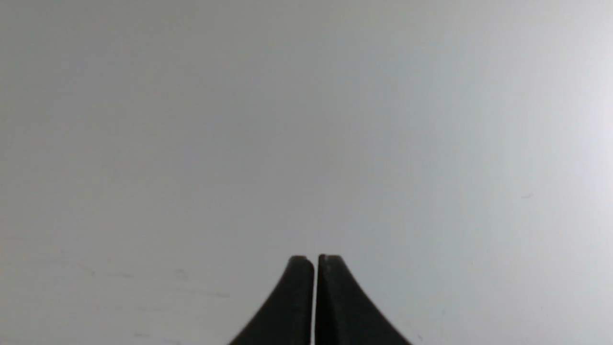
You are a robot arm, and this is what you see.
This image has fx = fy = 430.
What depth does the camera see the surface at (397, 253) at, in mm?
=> I'd say 599 millimetres.
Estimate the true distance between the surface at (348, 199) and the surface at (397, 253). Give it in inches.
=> I get 4.0 inches.
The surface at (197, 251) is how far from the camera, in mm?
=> Approximately 591 millimetres.
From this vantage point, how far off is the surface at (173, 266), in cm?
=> The depth is 59.0 centimetres.
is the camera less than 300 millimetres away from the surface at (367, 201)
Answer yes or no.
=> No.
